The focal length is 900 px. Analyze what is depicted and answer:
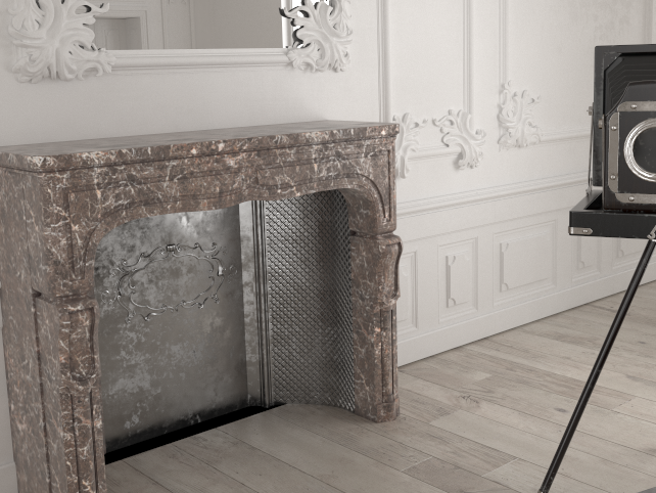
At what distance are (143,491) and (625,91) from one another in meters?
2.13

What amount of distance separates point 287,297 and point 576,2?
252cm

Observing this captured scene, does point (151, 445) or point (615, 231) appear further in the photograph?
point (151, 445)

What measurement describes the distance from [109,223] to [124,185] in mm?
128

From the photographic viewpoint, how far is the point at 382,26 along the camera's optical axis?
4.11 m

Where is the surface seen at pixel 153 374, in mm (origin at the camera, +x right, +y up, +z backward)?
(-707, -520, -3709)

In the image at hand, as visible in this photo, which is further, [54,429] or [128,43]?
[128,43]

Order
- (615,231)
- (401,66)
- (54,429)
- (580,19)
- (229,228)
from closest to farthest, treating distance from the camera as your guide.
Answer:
1. (615,231)
2. (54,429)
3. (229,228)
4. (401,66)
5. (580,19)

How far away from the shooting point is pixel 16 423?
317 cm

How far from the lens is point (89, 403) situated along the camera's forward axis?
2.92 metres

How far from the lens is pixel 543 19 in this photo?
193 inches

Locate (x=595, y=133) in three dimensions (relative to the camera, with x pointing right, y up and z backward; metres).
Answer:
(0.94, 0.40, -3.16)

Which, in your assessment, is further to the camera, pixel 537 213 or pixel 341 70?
pixel 537 213

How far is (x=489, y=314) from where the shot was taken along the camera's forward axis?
4.88 metres

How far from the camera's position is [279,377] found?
13.2 feet

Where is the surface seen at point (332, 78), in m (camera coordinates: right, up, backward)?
(0.02, 0.74, -3.97)

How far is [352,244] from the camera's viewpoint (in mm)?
3753

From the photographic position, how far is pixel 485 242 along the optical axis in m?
4.80

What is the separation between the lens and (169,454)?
3572 millimetres

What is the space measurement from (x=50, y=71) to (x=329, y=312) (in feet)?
5.03

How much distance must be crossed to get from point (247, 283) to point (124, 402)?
0.72m

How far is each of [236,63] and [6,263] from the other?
1203 mm

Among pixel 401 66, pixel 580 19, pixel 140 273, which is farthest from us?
pixel 580 19
